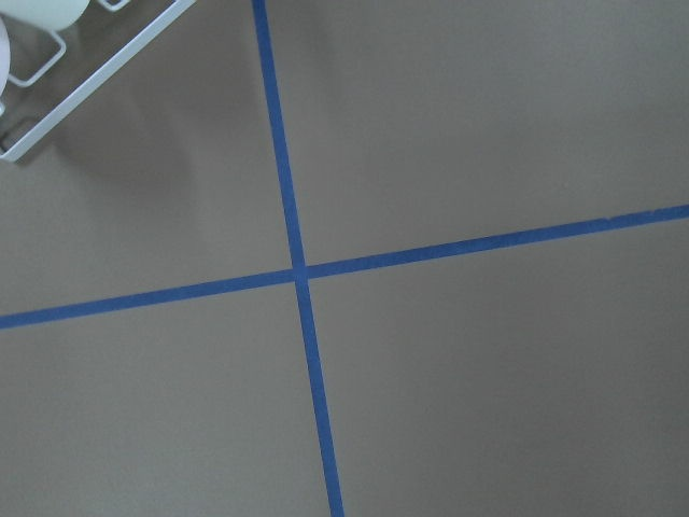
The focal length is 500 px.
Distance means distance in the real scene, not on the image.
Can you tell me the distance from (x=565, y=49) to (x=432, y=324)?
0.234 m

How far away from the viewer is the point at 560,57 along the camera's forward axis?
0.381 metres

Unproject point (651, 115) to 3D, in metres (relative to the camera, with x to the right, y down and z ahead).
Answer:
(0.232, -0.110, 0.377)

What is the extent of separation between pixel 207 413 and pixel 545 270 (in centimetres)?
28.4

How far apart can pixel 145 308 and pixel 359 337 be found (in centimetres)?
17.0

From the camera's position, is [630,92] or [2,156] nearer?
[630,92]

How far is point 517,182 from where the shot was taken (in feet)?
1.251

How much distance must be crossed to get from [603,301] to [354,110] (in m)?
0.240

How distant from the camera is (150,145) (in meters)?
0.398

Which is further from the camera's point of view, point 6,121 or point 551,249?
point 6,121

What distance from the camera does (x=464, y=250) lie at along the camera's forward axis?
388 mm

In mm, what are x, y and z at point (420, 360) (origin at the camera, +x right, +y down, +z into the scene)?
(58, 77, 389)

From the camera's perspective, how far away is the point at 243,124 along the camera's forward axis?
0.395 meters

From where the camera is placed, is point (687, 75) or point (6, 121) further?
point (6, 121)

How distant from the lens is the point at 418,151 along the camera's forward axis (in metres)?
0.384

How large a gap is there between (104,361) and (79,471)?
0.294 ft

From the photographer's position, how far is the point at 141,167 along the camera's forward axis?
398mm

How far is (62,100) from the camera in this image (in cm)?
40.8

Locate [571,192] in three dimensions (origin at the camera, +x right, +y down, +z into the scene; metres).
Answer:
(0.172, -0.053, 0.380)

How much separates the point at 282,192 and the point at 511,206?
17.7cm

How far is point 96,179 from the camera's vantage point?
399mm
